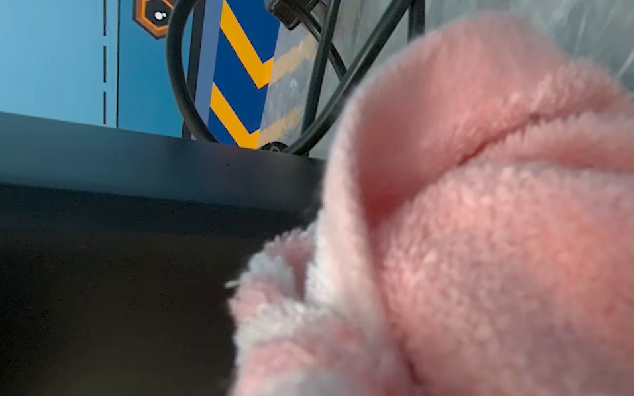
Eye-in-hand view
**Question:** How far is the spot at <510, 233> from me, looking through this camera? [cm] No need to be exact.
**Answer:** 6 cm

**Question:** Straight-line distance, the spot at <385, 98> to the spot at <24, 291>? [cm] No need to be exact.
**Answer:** 8 cm

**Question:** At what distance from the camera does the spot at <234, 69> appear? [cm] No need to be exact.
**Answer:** 55 cm

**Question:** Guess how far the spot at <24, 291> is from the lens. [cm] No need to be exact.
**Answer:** 9 cm

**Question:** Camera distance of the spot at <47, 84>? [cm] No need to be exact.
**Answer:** 52 cm

